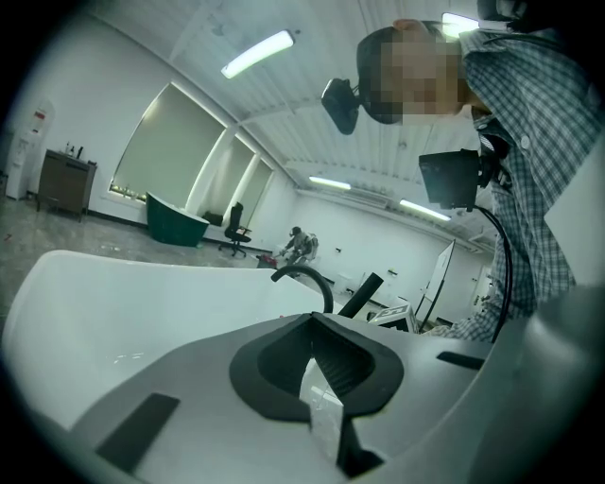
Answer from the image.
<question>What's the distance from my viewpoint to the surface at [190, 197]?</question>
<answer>Approximately 8.9 feet.</answer>
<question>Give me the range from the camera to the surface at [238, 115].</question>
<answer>About 8.0 feet from the camera.</answer>
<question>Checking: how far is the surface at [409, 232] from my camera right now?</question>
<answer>The surface at [409, 232] sits about 13.0 feet away.</answer>
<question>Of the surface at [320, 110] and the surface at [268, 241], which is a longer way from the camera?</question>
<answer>The surface at [268, 241] sits farther back.</answer>
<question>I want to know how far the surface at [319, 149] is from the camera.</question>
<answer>Close to 10.3 feet.</answer>
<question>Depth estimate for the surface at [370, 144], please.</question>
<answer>Its depth is about 7.5 feet.</answer>
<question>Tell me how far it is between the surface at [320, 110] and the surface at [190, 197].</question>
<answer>Somewhere around 10.6 feet.</answer>
